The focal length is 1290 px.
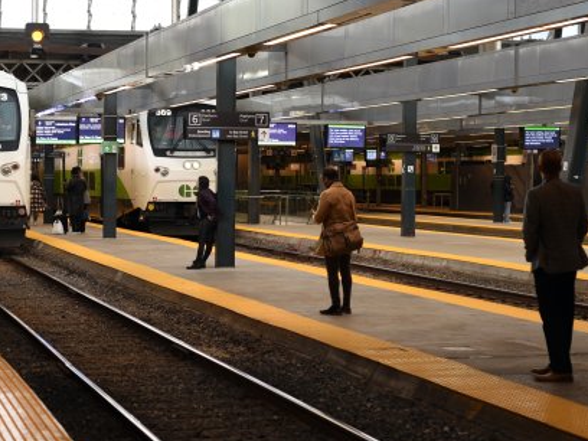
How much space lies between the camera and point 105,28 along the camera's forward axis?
206 ft

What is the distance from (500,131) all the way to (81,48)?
74.0 ft

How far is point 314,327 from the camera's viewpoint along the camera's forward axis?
13.2m

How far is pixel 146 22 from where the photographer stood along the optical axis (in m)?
64.0

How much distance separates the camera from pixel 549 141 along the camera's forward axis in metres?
38.7

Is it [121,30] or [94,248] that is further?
[121,30]

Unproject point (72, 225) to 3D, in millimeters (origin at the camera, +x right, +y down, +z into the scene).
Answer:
(-5730, 131, 33181)

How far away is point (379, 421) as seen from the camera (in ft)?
30.7

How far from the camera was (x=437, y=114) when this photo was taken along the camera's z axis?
116 feet

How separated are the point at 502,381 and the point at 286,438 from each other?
75.3 inches

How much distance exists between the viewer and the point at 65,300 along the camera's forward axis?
1870 centimetres

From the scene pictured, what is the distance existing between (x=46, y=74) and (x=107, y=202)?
124 feet

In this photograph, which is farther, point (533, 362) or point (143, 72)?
point (143, 72)

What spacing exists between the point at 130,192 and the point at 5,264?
901cm

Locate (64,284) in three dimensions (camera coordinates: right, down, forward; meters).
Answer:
(-3.61, 1.01, 20.12)

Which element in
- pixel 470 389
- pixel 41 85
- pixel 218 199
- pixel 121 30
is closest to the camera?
pixel 470 389

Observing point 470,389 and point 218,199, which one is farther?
point 218,199

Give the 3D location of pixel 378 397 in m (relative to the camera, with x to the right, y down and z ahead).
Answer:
(0.68, 1.41, 10.32)

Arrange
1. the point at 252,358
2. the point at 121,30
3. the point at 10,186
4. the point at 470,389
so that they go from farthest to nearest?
the point at 121,30 > the point at 10,186 > the point at 252,358 > the point at 470,389

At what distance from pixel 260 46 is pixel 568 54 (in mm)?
7287

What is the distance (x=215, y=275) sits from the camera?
66.2 feet

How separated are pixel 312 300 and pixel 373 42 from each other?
5.81 metres

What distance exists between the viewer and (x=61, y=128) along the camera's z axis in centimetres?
3657
